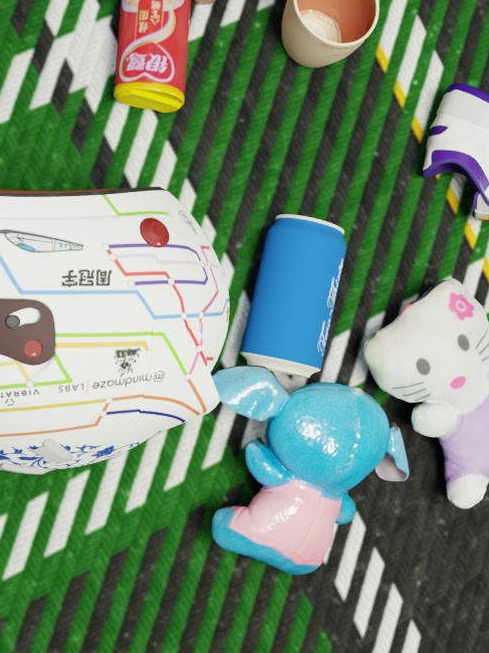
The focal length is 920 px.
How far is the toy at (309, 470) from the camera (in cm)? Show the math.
Edges: (309, 384), (309, 573)
Real size ≈ 17.6 cm
Size in the image = 573 − 384 = 189 px
Distance from the camera = focal length × real size / size in the image = 920 × 17.6 / 189 = 85.7 cm
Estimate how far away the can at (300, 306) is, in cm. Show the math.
Edges: (311, 217), (278, 373)
Real size ≈ 15.4 cm
Size in the image = √((311 − 278)² + (373 − 217)²) = 159 px
Distance from the camera = focal length × real size / size in the image = 920 × 15.4 / 159 = 89.1 cm
